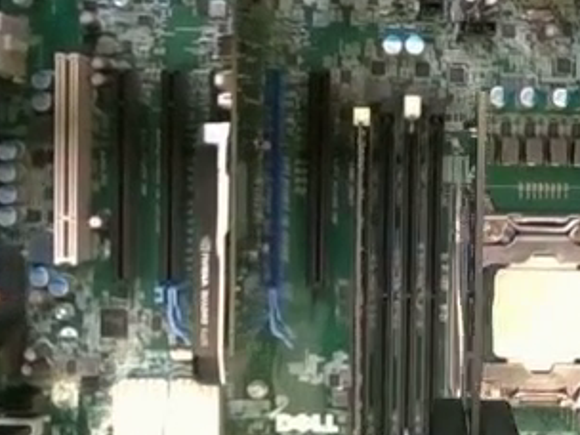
What is the depth value of the spot at pixel (443, 107)? Give it in centimetres. Digits only.
Answer: 31.2
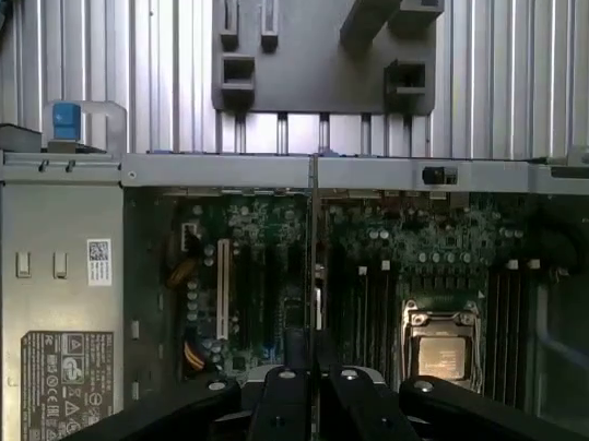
What is the depth value of the spot at pixel (586, 320)? Give it in centimetres. Digits only.
Answer: 35.2
